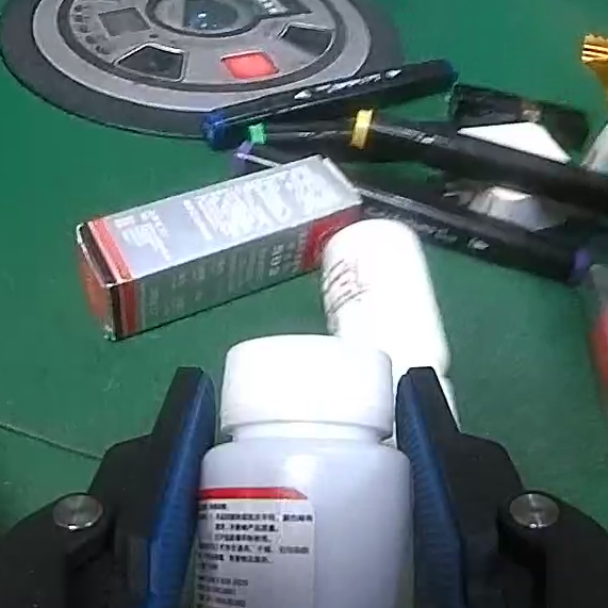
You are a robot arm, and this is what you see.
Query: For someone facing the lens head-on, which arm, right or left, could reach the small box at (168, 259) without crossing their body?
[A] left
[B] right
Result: B
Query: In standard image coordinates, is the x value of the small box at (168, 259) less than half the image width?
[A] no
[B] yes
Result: B
